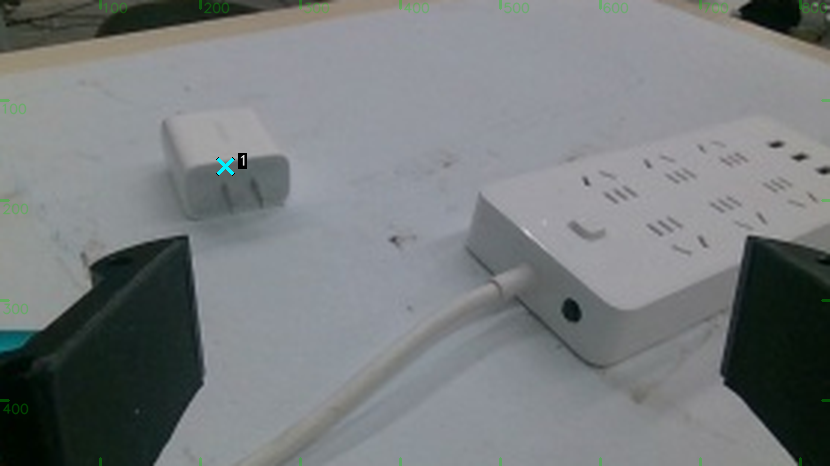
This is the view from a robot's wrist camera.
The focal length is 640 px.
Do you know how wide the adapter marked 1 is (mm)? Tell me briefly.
Close to 45 millimeters.

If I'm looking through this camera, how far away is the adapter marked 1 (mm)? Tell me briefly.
I'd say 270 millimeters.

